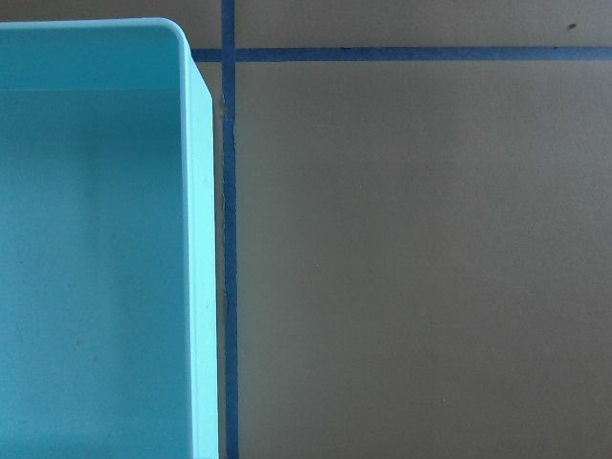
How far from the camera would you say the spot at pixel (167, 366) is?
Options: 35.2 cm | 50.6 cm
35.2 cm
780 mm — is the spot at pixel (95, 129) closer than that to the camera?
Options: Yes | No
Yes
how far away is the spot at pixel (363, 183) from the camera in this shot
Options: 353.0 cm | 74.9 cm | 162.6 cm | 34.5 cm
34.5 cm
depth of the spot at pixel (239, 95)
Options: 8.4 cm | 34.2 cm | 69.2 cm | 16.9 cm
34.2 cm
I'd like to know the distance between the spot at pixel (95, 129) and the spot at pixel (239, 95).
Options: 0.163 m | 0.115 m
0.115 m
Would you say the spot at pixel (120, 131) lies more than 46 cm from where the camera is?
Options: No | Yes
No
